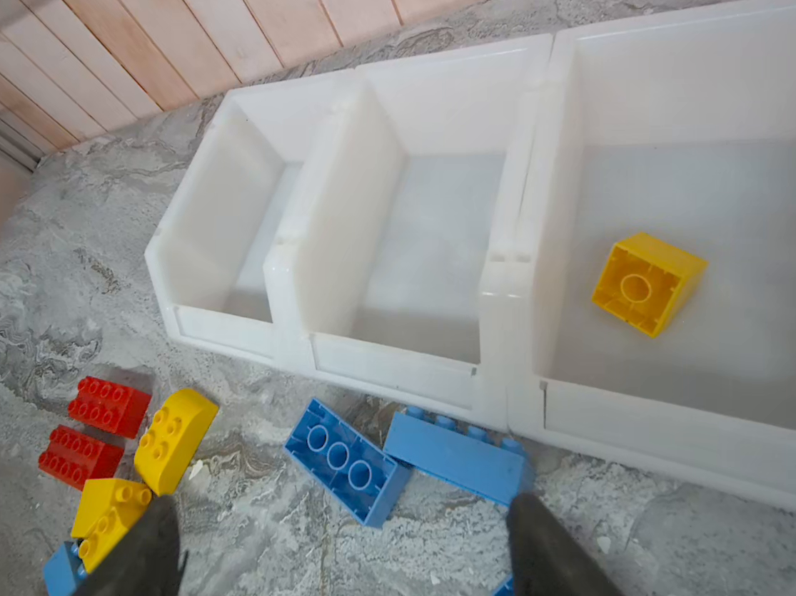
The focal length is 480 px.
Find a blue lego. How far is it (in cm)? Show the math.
Location: (363, 477)
Edges: (294, 428), (394, 502)
Size in pixels = √((394 − 294)² + (502 − 428)²) = 124 px
Actual size ≈ 6.9 cm
Depth = focal length × actual size ÷ size in pixels = 480 × 6.9 ÷ 124 = 26.7 cm
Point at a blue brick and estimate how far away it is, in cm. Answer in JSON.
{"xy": [63, 572], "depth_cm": 29.1}
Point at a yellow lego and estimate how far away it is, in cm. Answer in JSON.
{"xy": [648, 281], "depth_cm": 21.6}
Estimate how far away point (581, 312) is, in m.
0.246
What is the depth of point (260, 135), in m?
0.396
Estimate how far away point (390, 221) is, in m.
0.336
